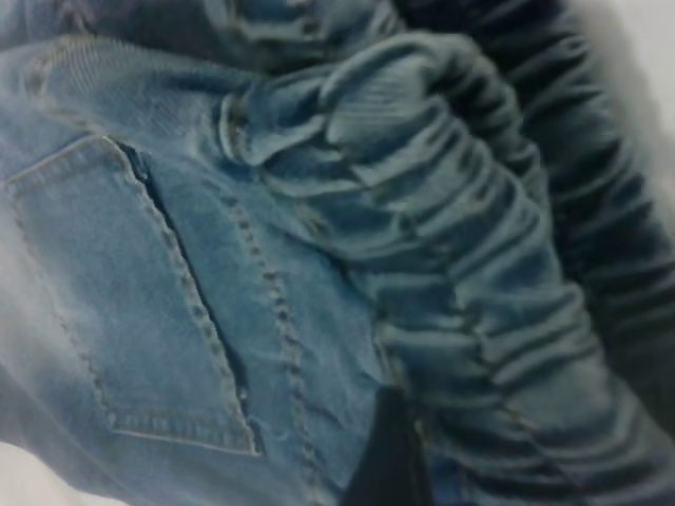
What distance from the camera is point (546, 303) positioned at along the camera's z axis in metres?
0.11

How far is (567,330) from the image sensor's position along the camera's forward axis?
10.8cm

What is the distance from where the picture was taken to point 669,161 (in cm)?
12.1

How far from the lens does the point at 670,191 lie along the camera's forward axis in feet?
0.40
